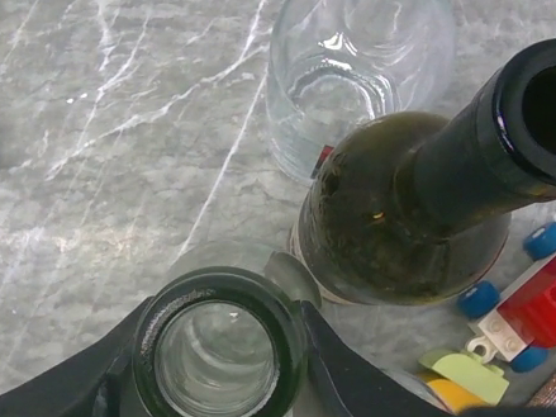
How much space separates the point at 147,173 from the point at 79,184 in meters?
0.050

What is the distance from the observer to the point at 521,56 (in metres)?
0.110

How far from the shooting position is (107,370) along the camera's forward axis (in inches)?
3.52

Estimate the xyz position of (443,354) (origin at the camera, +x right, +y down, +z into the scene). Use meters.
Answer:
(0.110, 0.097, 0.365)

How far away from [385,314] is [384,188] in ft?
0.741

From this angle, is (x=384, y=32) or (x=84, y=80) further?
(x=84, y=80)

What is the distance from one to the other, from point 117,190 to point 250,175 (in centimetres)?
9.7

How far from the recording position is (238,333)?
93 millimetres

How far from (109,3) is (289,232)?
0.724 feet

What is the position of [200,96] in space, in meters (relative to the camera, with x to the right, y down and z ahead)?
(-0.058, -0.082, 0.409)

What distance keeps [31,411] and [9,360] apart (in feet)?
1.141

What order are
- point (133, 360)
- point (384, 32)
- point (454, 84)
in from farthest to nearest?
point (454, 84) → point (384, 32) → point (133, 360)

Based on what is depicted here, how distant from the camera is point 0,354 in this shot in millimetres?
371

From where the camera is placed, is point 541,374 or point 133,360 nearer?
point 133,360

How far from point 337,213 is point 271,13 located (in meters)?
0.264

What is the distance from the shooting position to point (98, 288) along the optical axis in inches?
15.04

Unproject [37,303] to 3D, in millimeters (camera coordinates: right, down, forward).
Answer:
(-171, 67, 378)

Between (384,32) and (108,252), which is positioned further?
(108,252)

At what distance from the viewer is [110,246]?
38.7 centimetres

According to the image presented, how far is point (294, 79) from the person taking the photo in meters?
0.286

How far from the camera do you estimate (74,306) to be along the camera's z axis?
0.379 meters

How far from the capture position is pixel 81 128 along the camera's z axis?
0.401 metres

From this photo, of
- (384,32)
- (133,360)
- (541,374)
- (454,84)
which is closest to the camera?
(133,360)
